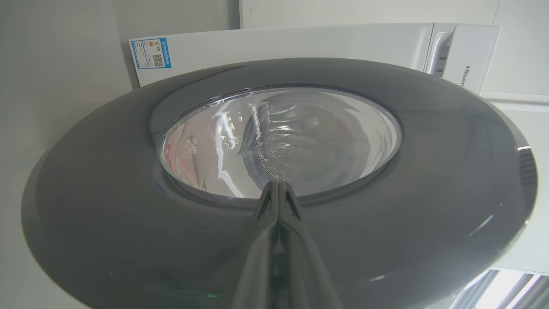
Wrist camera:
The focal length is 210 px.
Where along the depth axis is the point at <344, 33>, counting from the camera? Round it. approx. 0.36 meters
